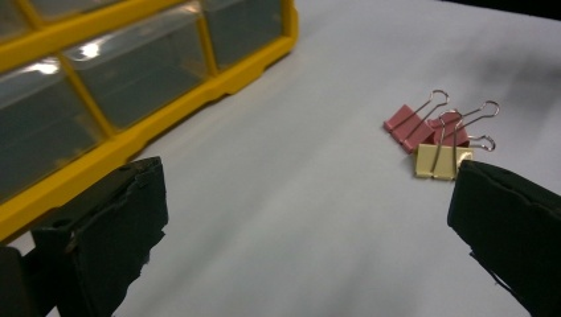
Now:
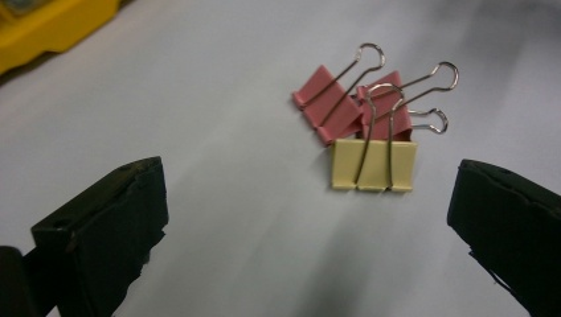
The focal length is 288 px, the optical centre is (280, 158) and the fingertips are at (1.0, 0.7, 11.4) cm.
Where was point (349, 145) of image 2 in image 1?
[427, 148]
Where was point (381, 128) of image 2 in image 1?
[448, 141]
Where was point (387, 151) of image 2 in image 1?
[453, 152]
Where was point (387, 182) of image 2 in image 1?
[453, 173]
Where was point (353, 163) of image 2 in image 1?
[430, 159]
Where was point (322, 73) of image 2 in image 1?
[405, 109]
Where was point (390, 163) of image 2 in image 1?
[455, 160]
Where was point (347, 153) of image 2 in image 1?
[425, 153]
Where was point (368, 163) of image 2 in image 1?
[440, 160]
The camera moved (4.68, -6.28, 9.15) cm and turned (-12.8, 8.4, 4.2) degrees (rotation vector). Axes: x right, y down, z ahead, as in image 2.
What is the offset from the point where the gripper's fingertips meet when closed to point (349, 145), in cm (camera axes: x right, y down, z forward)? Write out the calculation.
In image 1: (427, 148)
Lens distortion: small
Corrected for the turn = (427, 148) rotated by (12.8, -8.4, -4.2) degrees = (378, 75)
Disparity in y = 75 - 145 = -70 px
Pixels from centre = 75 - 158 = -83 px
Depth = (focal length * move down - pixels from centre * move ahead) / disparity = (288 * (-6.28) - (-83) * 9.15) / (-70) = (-1808.64 - (-759.45)) / (-70) = -1049.19 / (-70) = 15.0 cm
Right of the camera = (x - centre x) * depth / focal length = (349 - 280) * 15.0 / 288 = 3.6 cm
Down from the camera = (y - centre y) * depth / focal length = (145 - 158) * 15.0 / 288 = -0.7 cm
From the fingertips = (right, down, depth) - fingertips = (3.6, -0.7, 15.0) - (1.0, 0.7, 11.4) = (2.6, -1.4, 3.6) cm
Is that point where the fingertips would close? no
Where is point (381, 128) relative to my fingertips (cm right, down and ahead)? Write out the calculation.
In image 1: (448, 141)
Lens distortion: small
Corrected for the turn = (448, 141) rotated by (12.8, -8.4, -4.2) degrees = (397, 67)
Disparity in y = 67 - 128 = -61 px
Pixels from centre = 67 - 158 = -91 px
Depth = (focal length * move down - pixels from centre * move ahead) / disparity = (288 * (-6.28) - (-91) * 9.15) / (-61) = (-1808.64 - (-832.65)) / (-61) = -975.99 / (-61) = 16.0 cm
Right of the camera = (x - centre x) * depth / focal length = (381 - 280) * 16.0 / 288 = 5.6 cm
Down from the camera = (y - centre y) * depth / focal length = (128 - 158) * 16.0 / 288 = -1.7 cm
From the fingertips = (right, down, depth) - fingertips = (5.6, -1.7, 16.0) - (1.0, 0.7, 11.4) = (4.6, -2.4, 4.6) cm
Is that point where the fingertips would close? no
